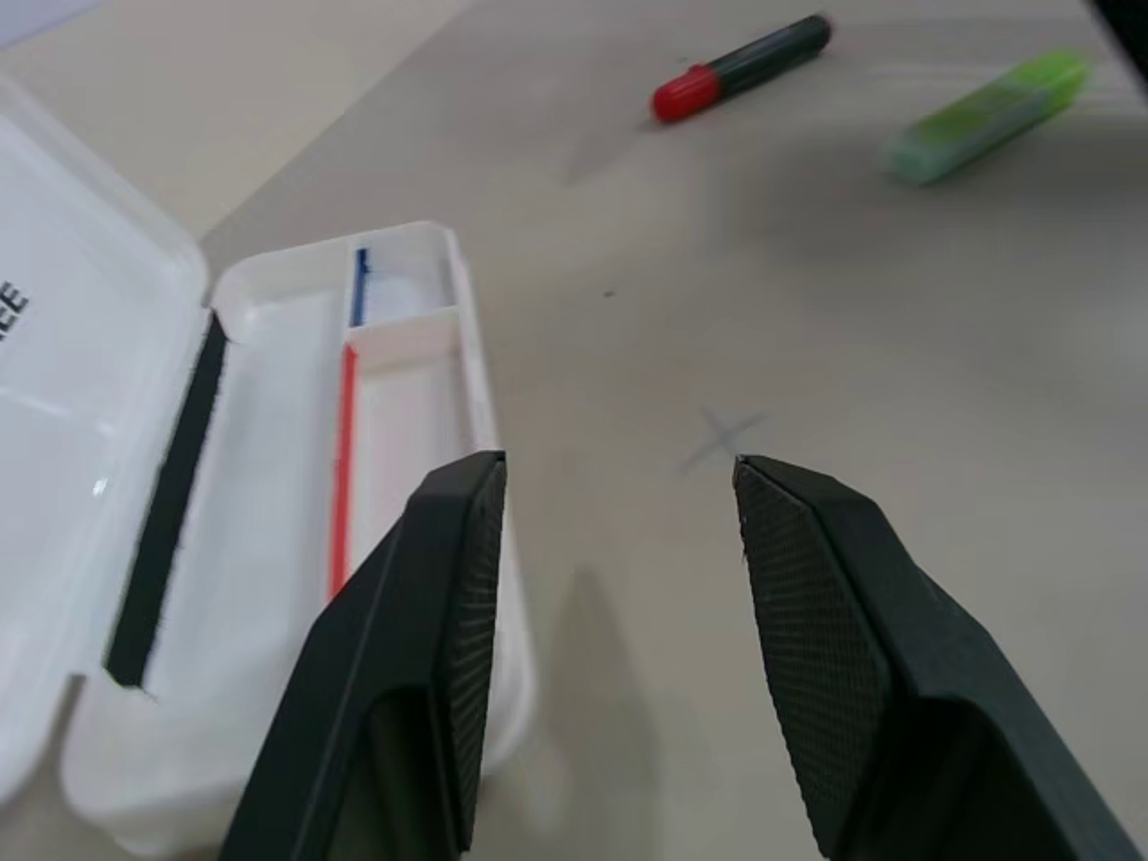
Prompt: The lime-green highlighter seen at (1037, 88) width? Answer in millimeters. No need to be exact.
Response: 24

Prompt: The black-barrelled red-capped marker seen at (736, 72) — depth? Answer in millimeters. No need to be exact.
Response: 351

